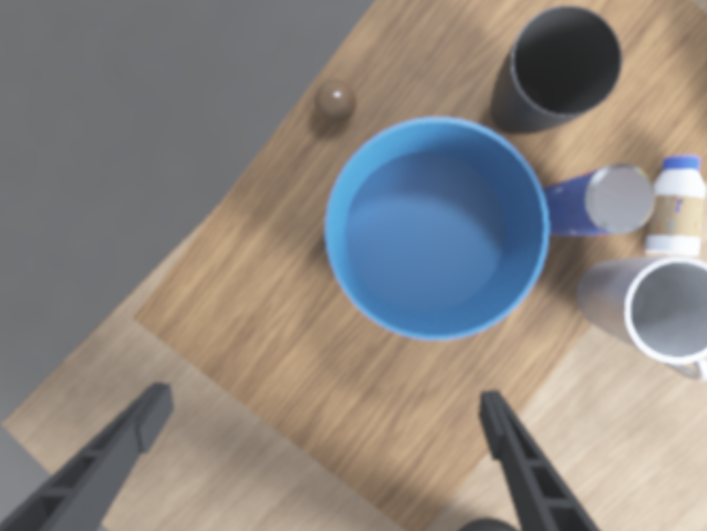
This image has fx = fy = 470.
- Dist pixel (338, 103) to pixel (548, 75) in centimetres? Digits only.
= 20.3
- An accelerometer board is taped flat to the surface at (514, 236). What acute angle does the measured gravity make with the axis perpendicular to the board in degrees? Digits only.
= 83
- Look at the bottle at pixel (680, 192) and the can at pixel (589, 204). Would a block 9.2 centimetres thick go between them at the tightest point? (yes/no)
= No
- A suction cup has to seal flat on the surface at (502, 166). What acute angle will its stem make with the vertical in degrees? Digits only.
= 86
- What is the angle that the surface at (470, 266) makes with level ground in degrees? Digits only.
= 0
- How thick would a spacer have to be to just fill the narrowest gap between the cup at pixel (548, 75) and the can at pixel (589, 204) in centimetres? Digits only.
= 4.3
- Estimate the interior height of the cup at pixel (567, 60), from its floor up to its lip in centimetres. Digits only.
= 12.4
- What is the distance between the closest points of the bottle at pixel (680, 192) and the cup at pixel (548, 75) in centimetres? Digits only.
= 11.8
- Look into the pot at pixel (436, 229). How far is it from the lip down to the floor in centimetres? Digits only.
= 9.3
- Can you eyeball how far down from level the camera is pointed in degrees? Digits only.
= 86
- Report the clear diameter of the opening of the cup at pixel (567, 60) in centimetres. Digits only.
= 8.1
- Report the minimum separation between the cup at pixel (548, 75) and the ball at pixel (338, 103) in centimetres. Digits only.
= 13.0
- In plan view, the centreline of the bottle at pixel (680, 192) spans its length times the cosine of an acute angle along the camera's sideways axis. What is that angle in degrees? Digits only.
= 85
